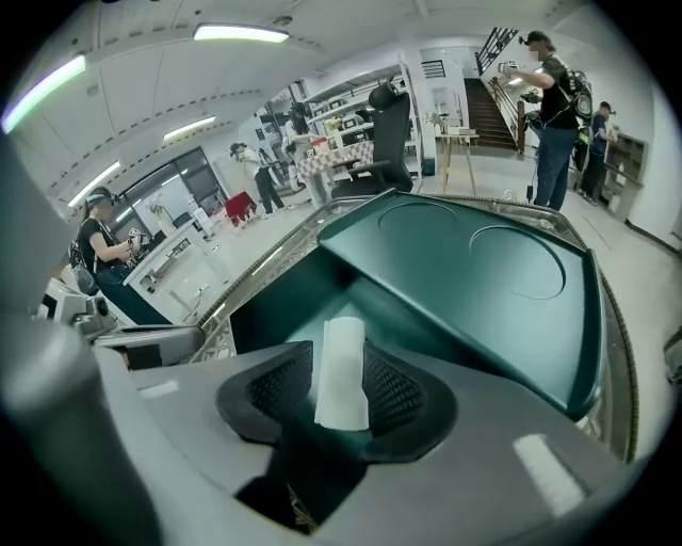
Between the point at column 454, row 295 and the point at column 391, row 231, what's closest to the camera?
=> point at column 454, row 295
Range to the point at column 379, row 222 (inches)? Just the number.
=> 6.9
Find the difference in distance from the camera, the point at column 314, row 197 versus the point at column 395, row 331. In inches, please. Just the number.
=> 80.3
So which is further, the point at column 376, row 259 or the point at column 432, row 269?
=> point at column 376, row 259
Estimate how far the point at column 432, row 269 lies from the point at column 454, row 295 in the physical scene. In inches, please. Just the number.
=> 1.0
